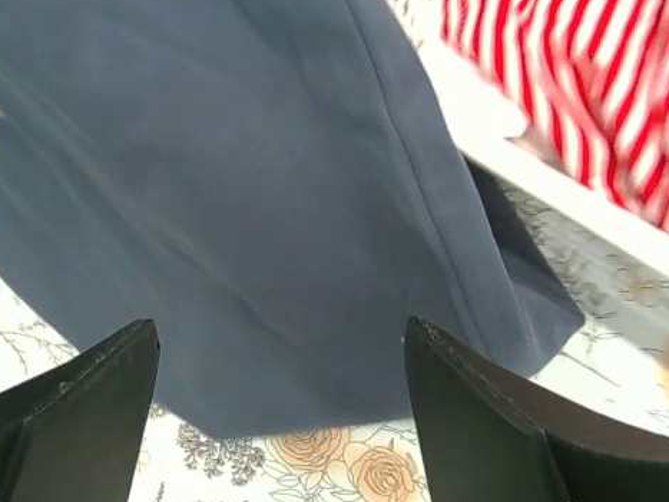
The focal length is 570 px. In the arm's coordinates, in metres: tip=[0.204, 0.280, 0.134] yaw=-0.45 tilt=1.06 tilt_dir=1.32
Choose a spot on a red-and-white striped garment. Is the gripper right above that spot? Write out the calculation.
Red-and-white striped garment: pixel (602, 17)
Where the gripper would land: (371, 339)
Offset right in the picture ≈ 0.097 m
Offset up in the picture ≈ 0.112 m
Picture right, in the arm's axes = (cos(yaw), sin(yaw)) = (cos(-0.45), sin(-0.45)) = (0.900, -0.435)
Picture up, in the arm's axes = (-sin(yaw), cos(yaw)) = (0.435, 0.900)
Move = offset right · picture right + offset up · picture up = 0.097 · (0.900, -0.435) + 0.112 · (0.435, 0.900) = (0.136, 0.059) m
New position = tip + move = (0.204, 0.280) + (0.136, 0.059) = (0.340, 0.339) m
Length of the move = √(0.136² + 0.059²) = 0.148 m
Lined up (within 0.02 m)? 0.148 ≥ 0.02, so no
